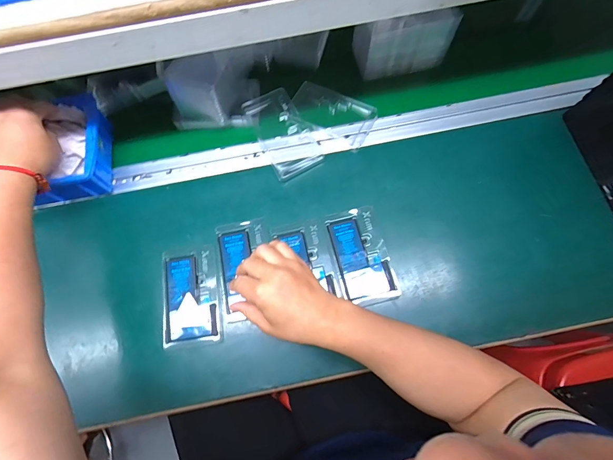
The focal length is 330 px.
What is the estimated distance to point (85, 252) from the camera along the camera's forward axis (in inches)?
22.62

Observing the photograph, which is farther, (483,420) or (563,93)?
(563,93)

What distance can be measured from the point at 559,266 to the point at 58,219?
786 millimetres

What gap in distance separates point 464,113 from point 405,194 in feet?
0.674

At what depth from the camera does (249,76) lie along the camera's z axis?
1.691 feet

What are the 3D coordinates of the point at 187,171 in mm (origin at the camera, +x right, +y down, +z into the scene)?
(-178, -87, 481)

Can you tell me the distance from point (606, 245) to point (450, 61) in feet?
2.848

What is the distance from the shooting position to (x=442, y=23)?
44.4cm

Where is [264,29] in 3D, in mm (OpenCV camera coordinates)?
(-40, -191, 306)

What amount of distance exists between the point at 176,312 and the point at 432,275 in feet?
1.096

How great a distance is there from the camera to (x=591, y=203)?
44.9 cm

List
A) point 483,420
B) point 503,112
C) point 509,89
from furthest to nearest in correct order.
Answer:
point 509,89 > point 503,112 > point 483,420

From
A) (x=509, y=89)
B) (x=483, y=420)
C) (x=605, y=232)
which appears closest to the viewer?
(x=483, y=420)

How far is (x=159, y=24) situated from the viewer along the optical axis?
28.4 centimetres

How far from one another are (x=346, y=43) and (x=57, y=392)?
1.889ft

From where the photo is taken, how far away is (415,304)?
16.50 inches

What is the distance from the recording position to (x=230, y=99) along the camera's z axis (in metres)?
0.473

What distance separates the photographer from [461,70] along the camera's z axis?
1.062 m

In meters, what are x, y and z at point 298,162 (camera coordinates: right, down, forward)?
(-0.012, -0.097, 0.467)

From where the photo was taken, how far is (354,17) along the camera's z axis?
31.9cm

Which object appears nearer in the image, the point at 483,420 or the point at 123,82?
the point at 483,420

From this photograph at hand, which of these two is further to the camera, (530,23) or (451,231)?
(530,23)

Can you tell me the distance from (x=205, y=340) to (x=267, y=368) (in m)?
0.085
